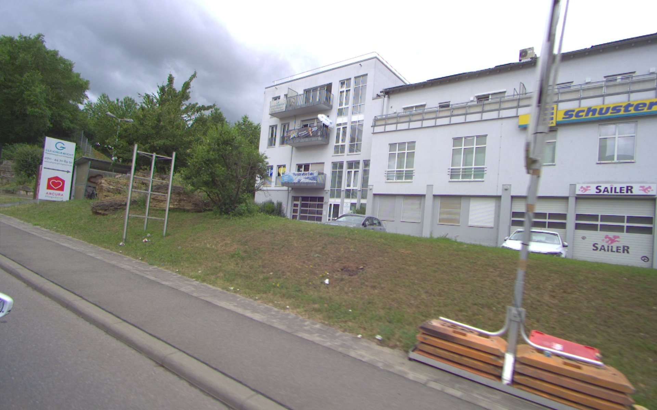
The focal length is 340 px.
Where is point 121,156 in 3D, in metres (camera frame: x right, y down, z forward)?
(-9.20, -2.46, 14.88)

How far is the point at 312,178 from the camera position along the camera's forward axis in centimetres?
3191

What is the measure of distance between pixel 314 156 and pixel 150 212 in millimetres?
24040

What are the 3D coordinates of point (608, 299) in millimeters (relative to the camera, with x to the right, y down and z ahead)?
(4051, 1197, 4913)

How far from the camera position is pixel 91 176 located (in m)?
18.7

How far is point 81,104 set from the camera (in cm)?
4179

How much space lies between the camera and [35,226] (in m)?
9.95

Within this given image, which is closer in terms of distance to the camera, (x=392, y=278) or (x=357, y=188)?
(x=392, y=278)

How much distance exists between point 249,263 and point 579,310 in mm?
5618

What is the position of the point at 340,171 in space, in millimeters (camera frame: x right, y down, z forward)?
(1038, -4127, 33710)

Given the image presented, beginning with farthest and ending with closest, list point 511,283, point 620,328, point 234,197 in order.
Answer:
point 234,197
point 511,283
point 620,328

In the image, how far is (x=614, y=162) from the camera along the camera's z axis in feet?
59.5

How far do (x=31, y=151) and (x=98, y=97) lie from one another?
3020 cm

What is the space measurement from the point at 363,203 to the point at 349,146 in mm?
5570

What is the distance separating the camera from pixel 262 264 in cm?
682

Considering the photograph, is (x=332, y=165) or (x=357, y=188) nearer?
(x=357, y=188)

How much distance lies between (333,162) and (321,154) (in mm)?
1725

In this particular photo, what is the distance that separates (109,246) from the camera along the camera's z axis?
26.5 feet

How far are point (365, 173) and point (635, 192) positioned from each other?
19.6 m

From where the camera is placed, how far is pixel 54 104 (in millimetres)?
34924

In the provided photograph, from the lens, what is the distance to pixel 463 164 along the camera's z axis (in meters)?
23.3

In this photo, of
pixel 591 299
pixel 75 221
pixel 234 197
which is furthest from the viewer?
pixel 75 221

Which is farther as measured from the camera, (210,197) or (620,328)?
(210,197)
